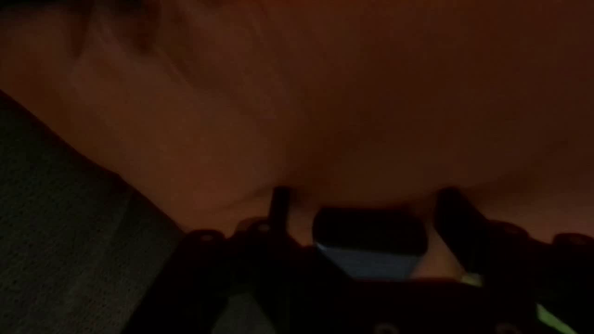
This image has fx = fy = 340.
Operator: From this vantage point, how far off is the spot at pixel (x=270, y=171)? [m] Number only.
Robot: 0.154
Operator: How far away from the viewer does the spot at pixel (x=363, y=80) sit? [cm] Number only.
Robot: 11.7
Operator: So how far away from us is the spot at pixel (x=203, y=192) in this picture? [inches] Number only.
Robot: 6.7
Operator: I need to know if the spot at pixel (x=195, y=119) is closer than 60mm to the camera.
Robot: no
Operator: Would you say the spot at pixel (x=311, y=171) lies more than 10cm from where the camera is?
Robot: yes
